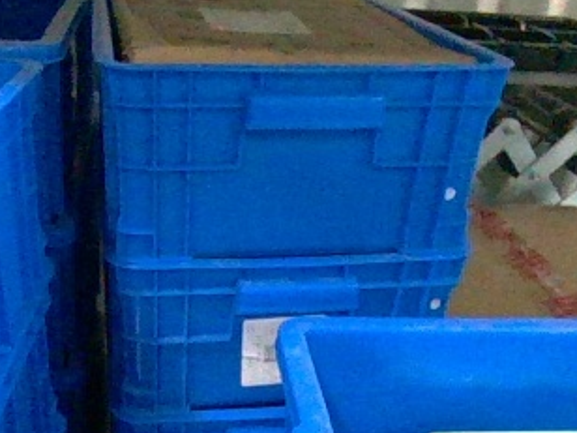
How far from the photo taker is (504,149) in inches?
46.08

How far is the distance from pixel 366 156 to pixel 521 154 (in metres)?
0.618

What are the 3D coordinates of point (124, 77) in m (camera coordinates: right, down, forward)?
(-0.120, -0.100, 0.561)

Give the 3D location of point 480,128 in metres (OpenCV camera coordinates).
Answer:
(0.152, -0.068, 0.652)

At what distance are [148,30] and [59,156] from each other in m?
0.142

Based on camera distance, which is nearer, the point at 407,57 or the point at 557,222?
the point at 407,57

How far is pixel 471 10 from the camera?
1.729m

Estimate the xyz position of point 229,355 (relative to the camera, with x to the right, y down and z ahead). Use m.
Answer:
(-0.053, 0.124, 0.671)

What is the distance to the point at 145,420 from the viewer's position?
67.2 centimetres

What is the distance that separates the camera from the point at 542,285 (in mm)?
946

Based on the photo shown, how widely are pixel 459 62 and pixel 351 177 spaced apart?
0.395ft

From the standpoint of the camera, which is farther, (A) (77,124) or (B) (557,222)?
(B) (557,222)

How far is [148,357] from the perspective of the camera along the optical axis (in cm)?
65.2

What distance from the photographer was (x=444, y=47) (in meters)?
0.708

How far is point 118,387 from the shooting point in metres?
0.672

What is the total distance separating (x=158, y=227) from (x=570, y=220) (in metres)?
0.713

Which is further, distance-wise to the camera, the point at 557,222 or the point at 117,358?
the point at 557,222

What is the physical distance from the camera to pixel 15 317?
507mm

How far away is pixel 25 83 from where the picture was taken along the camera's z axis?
0.497 m

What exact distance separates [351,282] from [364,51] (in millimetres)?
197

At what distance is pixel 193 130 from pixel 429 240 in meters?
0.229
